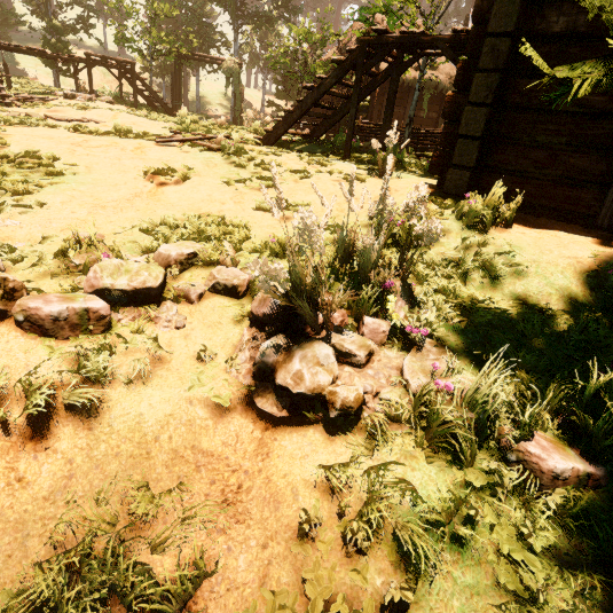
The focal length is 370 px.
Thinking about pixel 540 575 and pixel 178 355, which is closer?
pixel 540 575

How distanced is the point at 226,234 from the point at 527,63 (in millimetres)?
4122

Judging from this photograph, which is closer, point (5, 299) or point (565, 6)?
point (5, 299)

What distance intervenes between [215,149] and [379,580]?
6913 mm

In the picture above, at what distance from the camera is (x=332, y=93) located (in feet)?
25.7

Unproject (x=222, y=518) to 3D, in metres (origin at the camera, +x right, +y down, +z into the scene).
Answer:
(-0.46, 1.16, 2.08)

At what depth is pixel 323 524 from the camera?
2.06 meters

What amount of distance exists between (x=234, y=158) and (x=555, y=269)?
17.5ft

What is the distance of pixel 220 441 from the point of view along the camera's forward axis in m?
2.43

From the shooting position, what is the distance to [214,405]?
257 centimetres

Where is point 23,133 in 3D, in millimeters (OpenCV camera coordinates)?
(-5155, -3166, 6603)

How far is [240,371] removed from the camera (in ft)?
8.92

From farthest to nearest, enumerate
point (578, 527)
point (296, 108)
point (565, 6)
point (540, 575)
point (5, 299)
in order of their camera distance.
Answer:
point (296, 108) → point (565, 6) → point (5, 299) → point (578, 527) → point (540, 575)

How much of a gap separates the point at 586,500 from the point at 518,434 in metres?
0.48

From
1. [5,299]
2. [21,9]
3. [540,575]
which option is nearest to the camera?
[540,575]

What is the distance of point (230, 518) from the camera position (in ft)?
6.82

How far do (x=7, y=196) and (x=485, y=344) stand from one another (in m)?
5.37

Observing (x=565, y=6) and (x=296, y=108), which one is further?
(x=296, y=108)

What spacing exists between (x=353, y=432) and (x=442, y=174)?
4232 millimetres

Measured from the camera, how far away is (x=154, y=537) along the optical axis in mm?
2022

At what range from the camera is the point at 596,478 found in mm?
2155

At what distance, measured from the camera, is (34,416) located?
2.30 meters

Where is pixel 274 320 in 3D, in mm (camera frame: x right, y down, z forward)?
(-251, 101, 2885)
